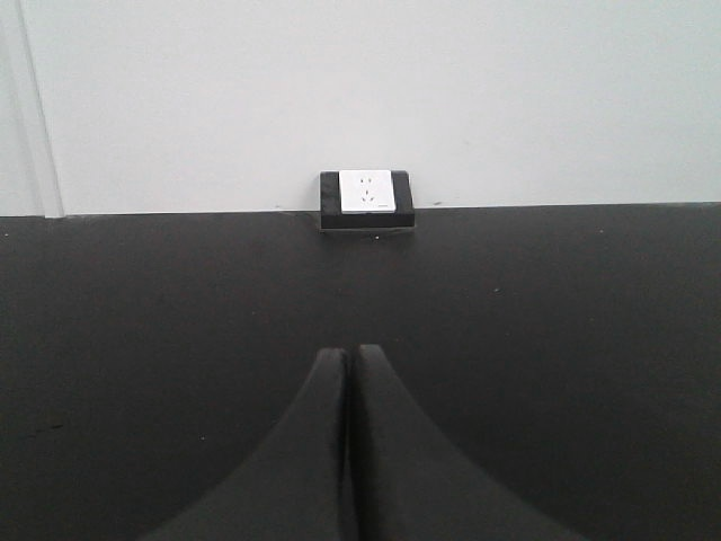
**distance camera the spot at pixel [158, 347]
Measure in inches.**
Around 21.8 in.

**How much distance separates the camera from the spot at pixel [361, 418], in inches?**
Around 3.9 in.

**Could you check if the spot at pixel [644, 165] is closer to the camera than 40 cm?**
Nope.

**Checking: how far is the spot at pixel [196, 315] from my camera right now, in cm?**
Around 61.5 cm.

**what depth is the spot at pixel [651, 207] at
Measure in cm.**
Around 94.5 cm.

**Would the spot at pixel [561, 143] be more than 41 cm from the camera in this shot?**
Yep.

